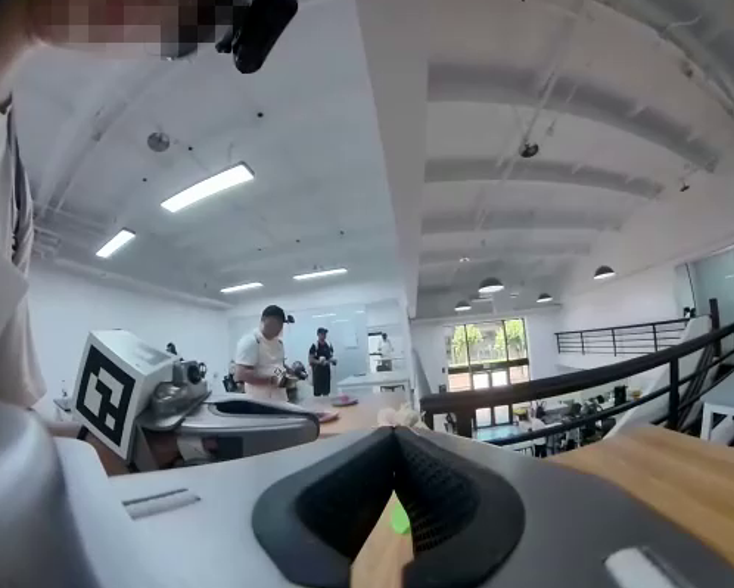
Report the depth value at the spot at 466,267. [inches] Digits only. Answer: 248.3
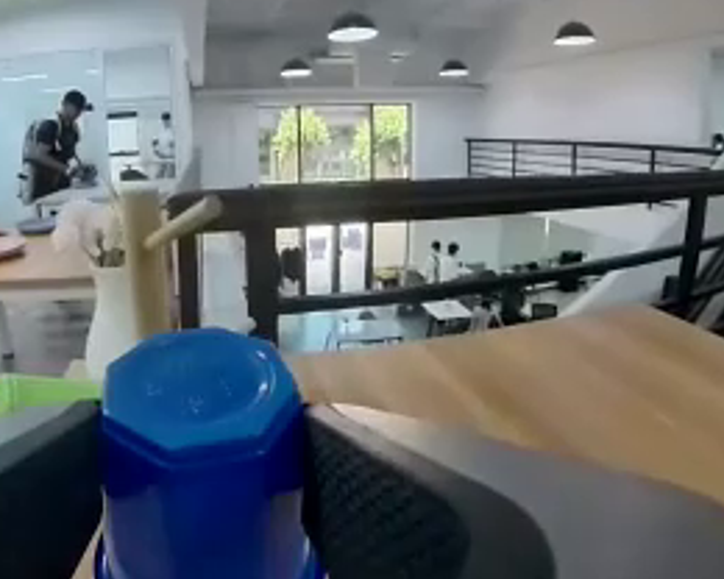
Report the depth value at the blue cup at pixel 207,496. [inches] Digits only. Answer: 3.4
